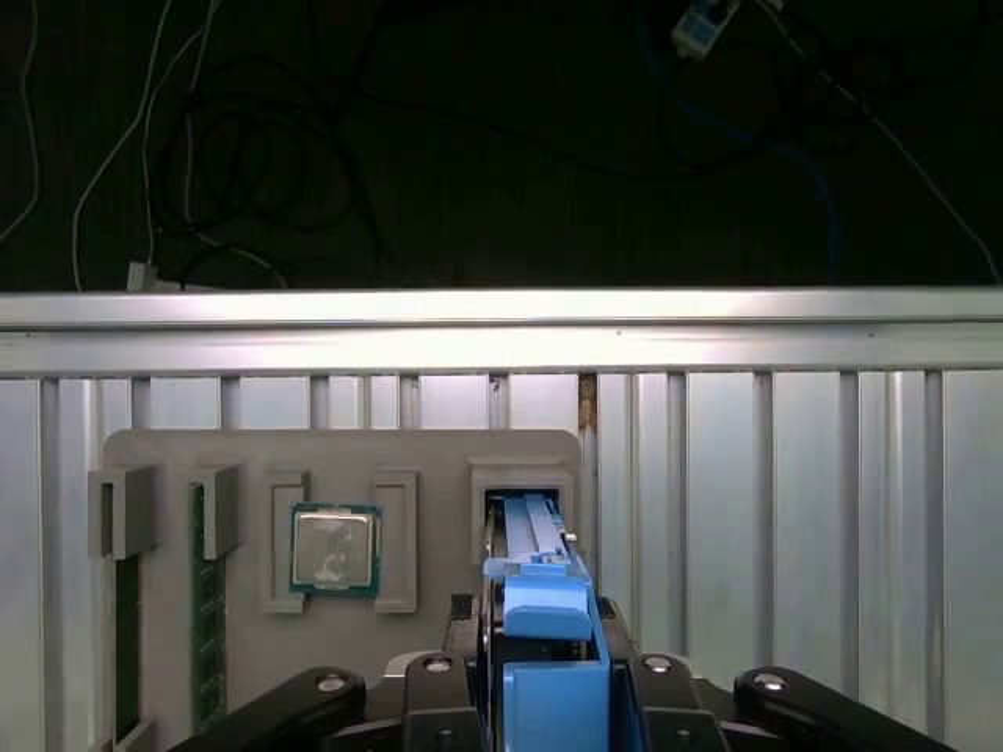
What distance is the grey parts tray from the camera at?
0.267 metres

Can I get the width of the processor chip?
0.035 metres

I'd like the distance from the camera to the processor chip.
0.255 metres

